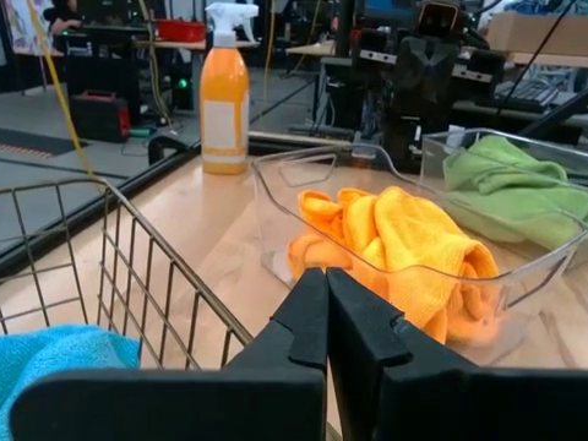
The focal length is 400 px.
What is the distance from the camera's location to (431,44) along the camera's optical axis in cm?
51.0

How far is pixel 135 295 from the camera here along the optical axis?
35.8 centimetres

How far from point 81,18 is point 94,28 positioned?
0.231 meters

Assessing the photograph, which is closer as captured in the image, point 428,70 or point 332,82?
point 428,70

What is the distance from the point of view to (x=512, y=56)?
82.24 inches

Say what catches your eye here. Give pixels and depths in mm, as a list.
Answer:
- orange towels (418, 250): 322 mm

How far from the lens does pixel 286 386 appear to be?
0.115 feet

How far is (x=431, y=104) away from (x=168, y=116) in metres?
4.420

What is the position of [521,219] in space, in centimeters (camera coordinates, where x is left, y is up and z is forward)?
(-26.5, 0.1, 46.6)

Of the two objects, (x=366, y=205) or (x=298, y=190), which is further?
(x=298, y=190)

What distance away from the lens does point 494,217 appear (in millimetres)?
486

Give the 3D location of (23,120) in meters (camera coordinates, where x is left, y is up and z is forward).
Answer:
(3.114, 1.151, 4.481)

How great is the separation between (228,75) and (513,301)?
502mm

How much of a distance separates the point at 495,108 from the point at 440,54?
0.615 metres

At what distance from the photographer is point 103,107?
3.850m

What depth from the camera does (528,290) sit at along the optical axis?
0.272 metres

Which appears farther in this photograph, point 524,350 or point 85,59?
point 85,59

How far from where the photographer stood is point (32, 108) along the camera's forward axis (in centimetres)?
503.7
